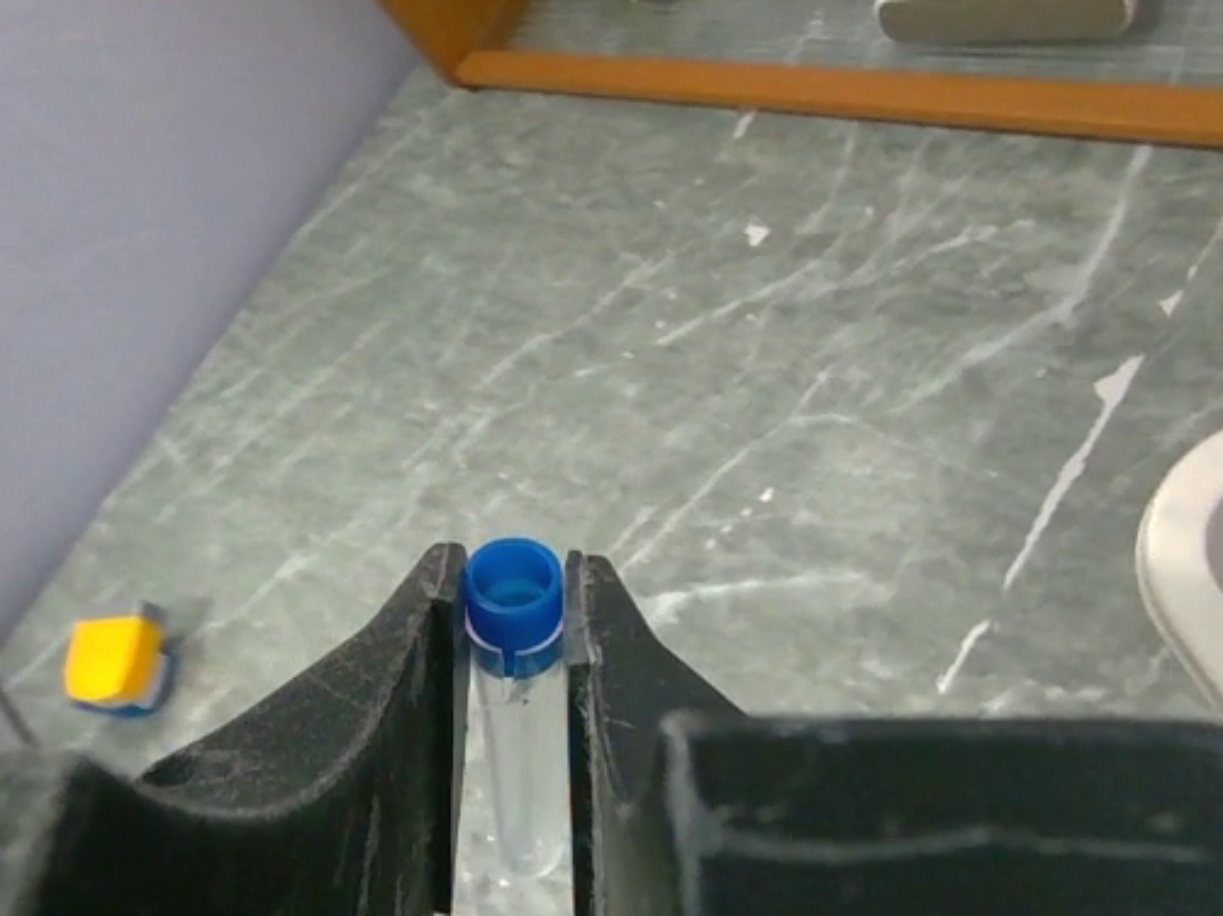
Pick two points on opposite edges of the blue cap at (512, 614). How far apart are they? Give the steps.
Physical size ≈ 1.7 cm
Edges: (512, 539), (512, 678)
Size in pixels = 678 − 539 = 139 px
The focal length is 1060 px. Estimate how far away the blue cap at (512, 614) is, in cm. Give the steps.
Depth = focal length × physical size / size in pixels = 1060 × 1.7 / 139 = 13.0 cm
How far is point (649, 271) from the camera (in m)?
0.524
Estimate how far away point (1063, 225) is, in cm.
42.2
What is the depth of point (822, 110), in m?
0.499
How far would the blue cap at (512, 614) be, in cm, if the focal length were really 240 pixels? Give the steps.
Depth = focal length × physical size / size in pixels = 240 × 1.7 / 139 = 2.9 cm
